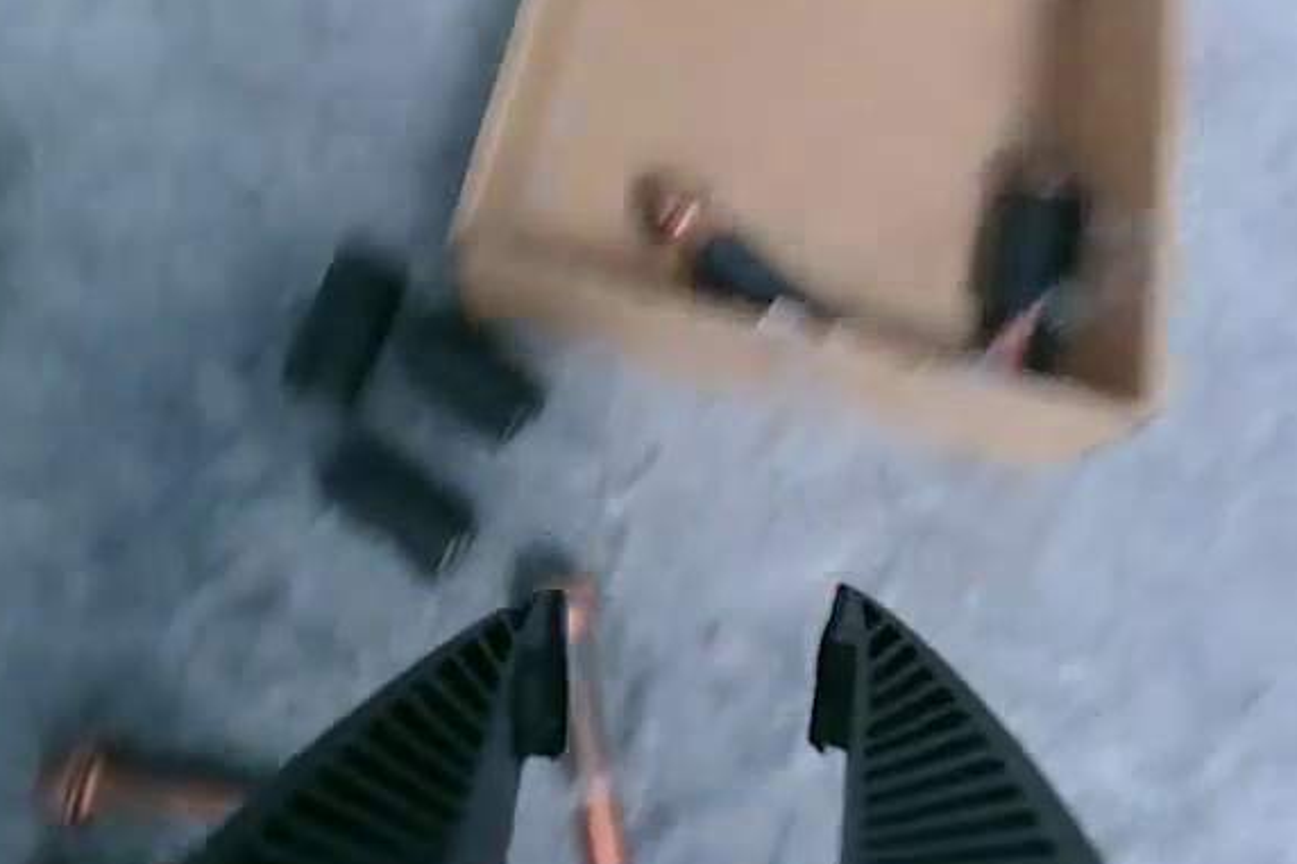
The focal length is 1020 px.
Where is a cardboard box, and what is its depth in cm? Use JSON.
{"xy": [837, 51], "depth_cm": 29.1}
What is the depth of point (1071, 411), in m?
0.218
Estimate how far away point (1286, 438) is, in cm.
27.2
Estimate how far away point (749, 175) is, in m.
0.276
